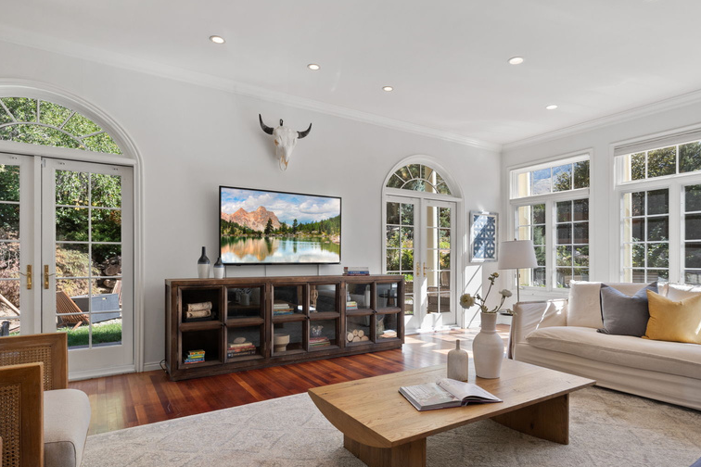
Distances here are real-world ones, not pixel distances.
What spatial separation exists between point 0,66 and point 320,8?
2.52 metres

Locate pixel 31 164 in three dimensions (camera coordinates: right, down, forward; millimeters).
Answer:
(-2539, -535, 3714)

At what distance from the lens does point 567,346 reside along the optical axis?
3.19 metres

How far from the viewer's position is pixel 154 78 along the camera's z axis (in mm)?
4128

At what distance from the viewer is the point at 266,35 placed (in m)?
3.51

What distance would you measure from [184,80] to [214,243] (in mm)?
1548

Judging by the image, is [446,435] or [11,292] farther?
[11,292]

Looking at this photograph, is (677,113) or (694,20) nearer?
(694,20)

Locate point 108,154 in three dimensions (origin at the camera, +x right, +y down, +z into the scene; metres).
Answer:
(-2.06, -0.66, 3.91)

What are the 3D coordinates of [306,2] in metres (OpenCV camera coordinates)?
(-0.28, -1.56, 3.04)

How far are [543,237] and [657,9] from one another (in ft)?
11.4

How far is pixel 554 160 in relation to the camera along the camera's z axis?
567 centimetres

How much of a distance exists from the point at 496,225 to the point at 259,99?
12.6 ft

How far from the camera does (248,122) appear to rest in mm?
4529

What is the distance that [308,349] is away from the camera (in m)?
4.27

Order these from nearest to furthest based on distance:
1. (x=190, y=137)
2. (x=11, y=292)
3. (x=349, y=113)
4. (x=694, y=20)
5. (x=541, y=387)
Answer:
(x=541, y=387)
(x=694, y=20)
(x=11, y=292)
(x=190, y=137)
(x=349, y=113)

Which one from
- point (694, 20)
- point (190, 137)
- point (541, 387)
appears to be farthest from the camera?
point (190, 137)

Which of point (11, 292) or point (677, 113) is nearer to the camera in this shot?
point (11, 292)

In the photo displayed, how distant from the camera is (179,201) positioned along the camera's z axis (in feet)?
13.6

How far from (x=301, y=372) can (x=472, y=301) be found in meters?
2.18

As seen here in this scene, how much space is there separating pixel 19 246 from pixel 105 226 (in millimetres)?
599

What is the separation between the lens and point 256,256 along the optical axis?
174 inches

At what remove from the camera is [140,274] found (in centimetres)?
390
